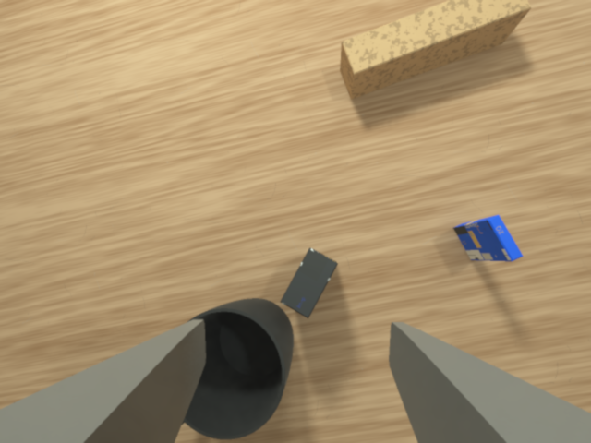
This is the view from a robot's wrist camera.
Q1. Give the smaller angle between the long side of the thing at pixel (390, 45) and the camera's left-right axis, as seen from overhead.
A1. 18°

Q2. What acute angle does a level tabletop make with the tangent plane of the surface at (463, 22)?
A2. 0°

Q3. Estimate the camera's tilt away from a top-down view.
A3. 9°

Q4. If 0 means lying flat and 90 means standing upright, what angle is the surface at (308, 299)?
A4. 0°

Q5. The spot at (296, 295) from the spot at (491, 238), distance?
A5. 0.132 metres

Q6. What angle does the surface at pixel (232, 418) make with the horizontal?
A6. 89°

